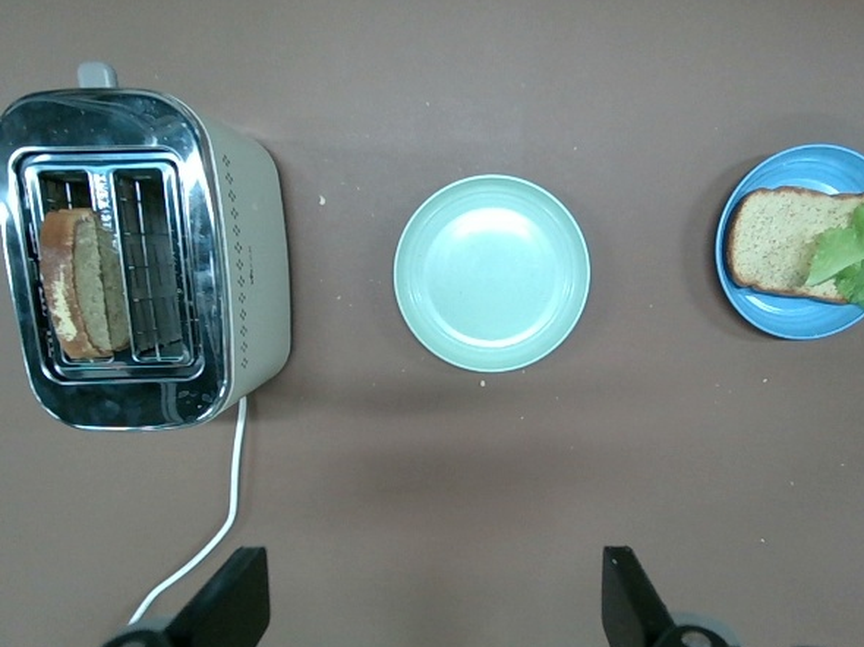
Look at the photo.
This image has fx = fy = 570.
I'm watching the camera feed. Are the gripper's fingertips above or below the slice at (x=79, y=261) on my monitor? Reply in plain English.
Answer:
In the photo, the gripper's fingertips are below the slice at (x=79, y=261).
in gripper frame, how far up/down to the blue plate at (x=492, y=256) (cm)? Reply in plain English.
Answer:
The TCP, moving up or down in the tool frame to center on the blue plate at (x=492, y=256), needs to go 11.6cm up.
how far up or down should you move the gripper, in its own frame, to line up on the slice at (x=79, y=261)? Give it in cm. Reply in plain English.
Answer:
The up/down offset of the slice at (x=79, y=261) from the tool axis, in the gripper's own frame, is 9.9cm up.
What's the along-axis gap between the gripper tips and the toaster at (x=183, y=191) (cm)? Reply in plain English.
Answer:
The forward distance from the fingertips along the approach axis to the toaster is 24.8cm.
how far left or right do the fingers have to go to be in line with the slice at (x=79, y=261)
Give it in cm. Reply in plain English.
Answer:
Seen from the wrist camera, the slice at (x=79, y=261) is offset from the fingertips by 25.3cm to the left.
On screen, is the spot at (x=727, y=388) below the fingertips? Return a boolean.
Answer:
False.
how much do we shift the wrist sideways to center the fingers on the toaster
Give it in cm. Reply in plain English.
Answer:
With respect to the gripper tips, the lateral displacement of the toaster is 19.5cm to the left.
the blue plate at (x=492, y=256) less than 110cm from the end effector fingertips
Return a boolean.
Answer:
True
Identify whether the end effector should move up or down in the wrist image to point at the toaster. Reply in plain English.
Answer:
In the camera picture, the vertical way to aim at the toaster is up.
